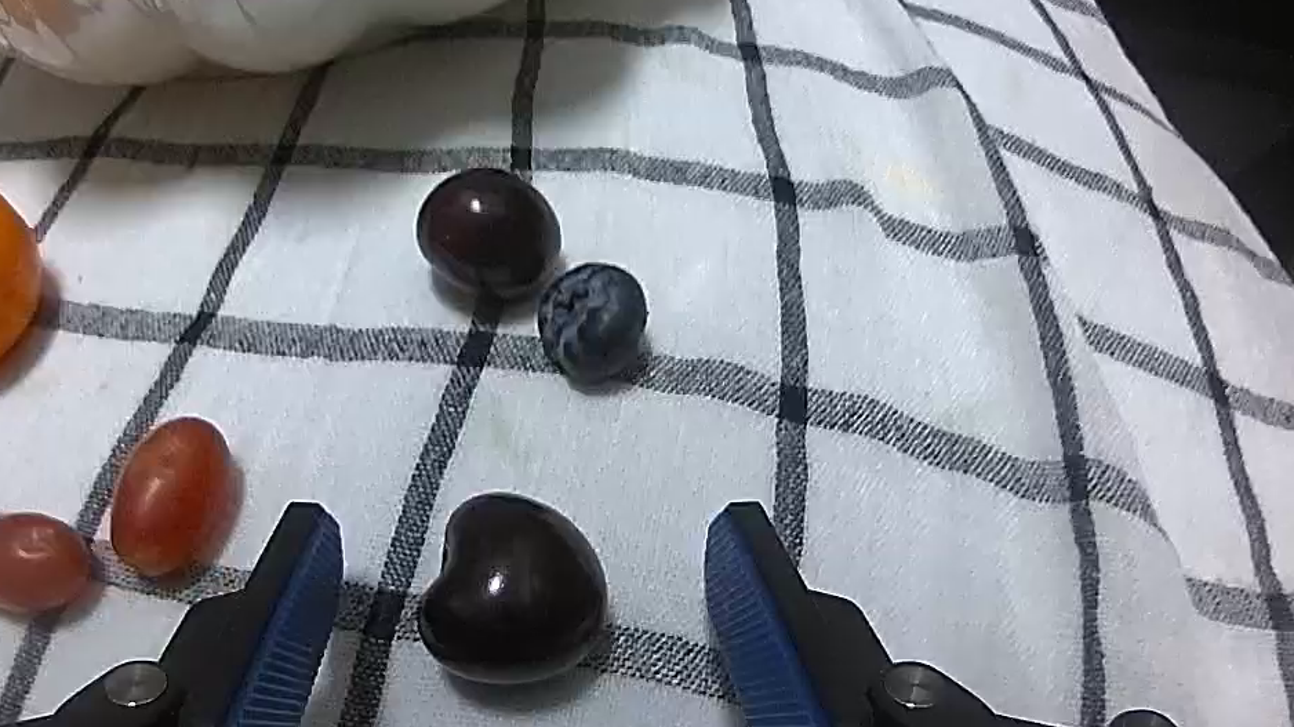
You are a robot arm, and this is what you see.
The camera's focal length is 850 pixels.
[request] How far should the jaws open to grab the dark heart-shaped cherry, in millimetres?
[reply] 25 millimetres
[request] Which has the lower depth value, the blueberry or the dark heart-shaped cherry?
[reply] the dark heart-shaped cherry
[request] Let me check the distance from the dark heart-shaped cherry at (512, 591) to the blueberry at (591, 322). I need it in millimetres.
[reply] 54 millimetres
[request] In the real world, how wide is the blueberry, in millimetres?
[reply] 20 millimetres
